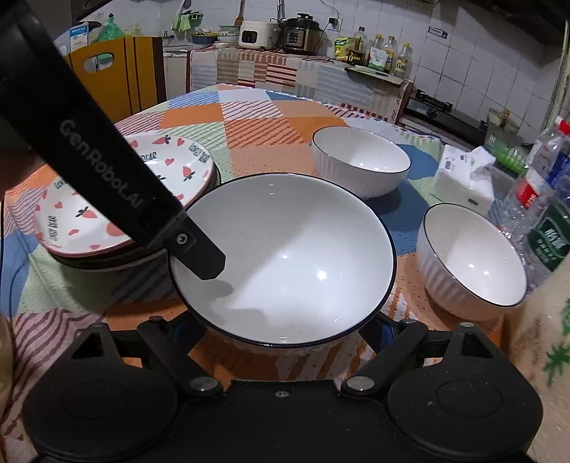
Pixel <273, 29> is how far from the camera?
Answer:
125.0 cm
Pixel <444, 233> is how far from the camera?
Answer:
22.5 cm
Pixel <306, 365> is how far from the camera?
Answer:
17.0 cm
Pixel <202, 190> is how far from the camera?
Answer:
21.0 cm
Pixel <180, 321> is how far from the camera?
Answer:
10.3 cm
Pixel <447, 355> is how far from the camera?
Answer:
6.2 cm
